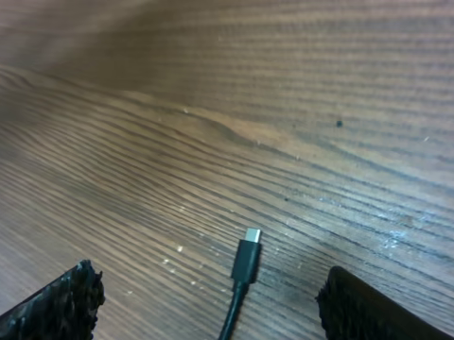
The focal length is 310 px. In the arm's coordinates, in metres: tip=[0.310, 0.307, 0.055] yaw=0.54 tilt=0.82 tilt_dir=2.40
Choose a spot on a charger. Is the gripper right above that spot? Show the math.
Charger: pixel (246, 255)
Spot straight below the gripper: (253, 281)
Offset right in the image ≈ -0.003 m
Offset up in the image ≈ 0.012 m
Image right, in the arm's axes = (cos(yaw), sin(yaw)) = (cos(0.54), sin(0.54)) = (0.858, 0.514)
Image up, in the arm's axes = (-sin(yaw), cos(yaw)) = (-0.514, 0.858)
Move = offset right * image right + offset up * image up = -0.003 * (0.858, 0.514) + 0.012 * (-0.514, 0.858) = (-0.009, 0.009) m
Target = tip + move = (0.310, 0.307) + (-0.009, 0.009) = (0.301, 0.316) m
Length of the move = sqrt((-0.009)^2 + 0.009^2) = 0.013 m
Lined up (within 0.02 m)? 0.013 < 0.02, so yes
